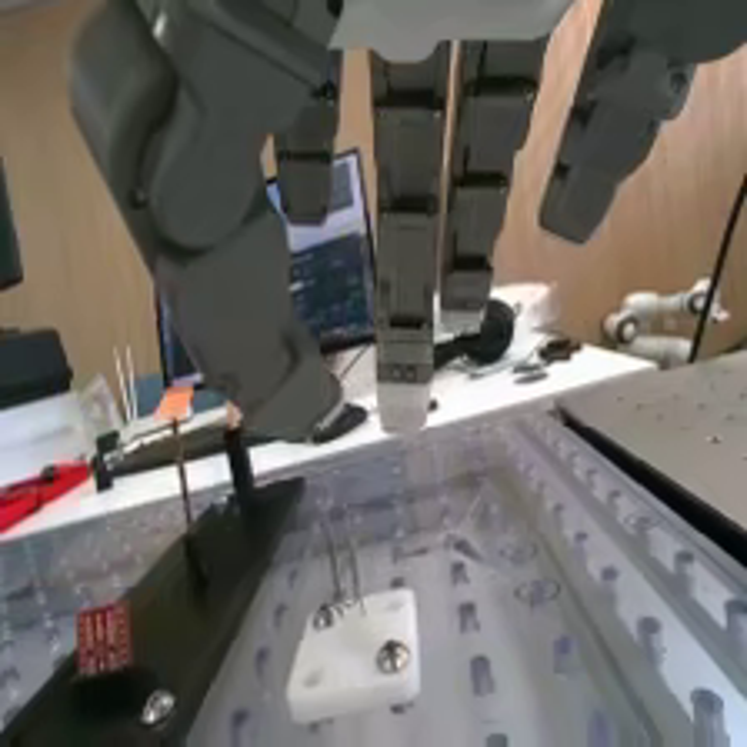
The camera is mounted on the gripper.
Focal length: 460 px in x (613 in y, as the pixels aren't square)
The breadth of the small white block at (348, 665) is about 4.0 cm.
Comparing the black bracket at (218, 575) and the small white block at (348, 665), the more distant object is the black bracket.
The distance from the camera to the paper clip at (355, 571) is 20.2 cm.
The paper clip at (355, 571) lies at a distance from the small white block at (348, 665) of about 6.4 cm.
